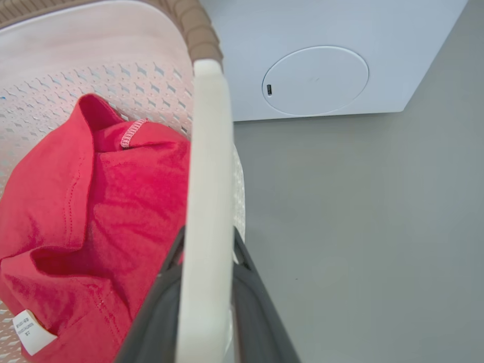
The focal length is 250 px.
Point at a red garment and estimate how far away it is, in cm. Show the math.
Location: (90, 215)
Edge pixels: (36, 317), (137, 121)
Size in pixels = √((137 - 36)² + (317 - 121)²) = 220 px
Real size ≈ 13.7 cm
Distance = focal length · real size / size in pixels = 250 · 13.7 / 220 = 15.6 cm
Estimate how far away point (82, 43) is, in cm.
13.8
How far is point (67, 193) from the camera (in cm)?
15.7
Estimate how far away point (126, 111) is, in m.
0.176
